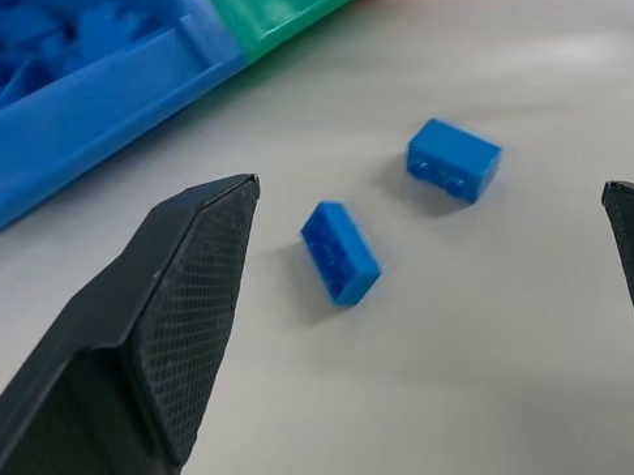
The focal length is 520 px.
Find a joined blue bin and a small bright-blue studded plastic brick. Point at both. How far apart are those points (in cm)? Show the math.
Joined blue bin: at (102, 37), depth ≈ 21.0 cm
Small bright-blue studded plastic brick: at (450, 158), depth ≈ 19.4 cm
Gap across the image ≈ 15.0 cm
Depth gap = 21.0 − 19.4 = 1.6 cm
Distance = √(gap across the image² + depth gap²) = √(15.0² + 1.6²) = 15.1 cm
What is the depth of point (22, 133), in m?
0.160
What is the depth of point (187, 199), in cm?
8.0
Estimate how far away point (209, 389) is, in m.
0.075
